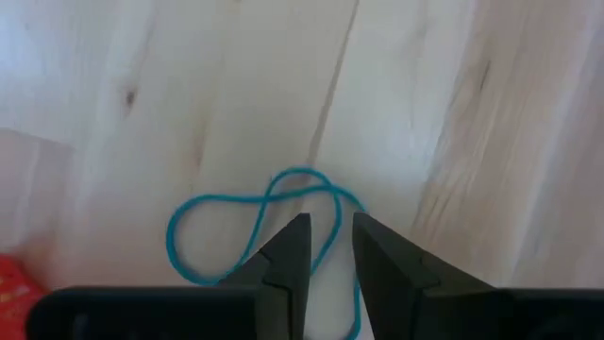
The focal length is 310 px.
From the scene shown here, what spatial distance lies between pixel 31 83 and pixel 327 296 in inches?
5.86

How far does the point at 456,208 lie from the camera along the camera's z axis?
0.12 m

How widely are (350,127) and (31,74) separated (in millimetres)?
131

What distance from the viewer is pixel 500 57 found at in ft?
0.39

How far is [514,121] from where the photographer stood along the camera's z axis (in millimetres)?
119

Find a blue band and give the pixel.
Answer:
[255,223]

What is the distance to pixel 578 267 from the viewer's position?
122 mm

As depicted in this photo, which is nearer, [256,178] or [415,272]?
[415,272]

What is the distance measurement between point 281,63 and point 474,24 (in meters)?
0.08

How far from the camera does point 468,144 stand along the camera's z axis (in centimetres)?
12.0

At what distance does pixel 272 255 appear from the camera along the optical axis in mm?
72

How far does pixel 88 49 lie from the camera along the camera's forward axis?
0.400ft

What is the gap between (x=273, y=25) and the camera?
0.391 ft

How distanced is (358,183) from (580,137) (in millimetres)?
89

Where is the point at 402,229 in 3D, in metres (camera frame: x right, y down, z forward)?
(0.040, 0.023, 0.123)

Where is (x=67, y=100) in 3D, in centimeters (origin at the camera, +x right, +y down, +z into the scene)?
(-9.6, -2.9, 12.4)

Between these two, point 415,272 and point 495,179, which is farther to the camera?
point 495,179
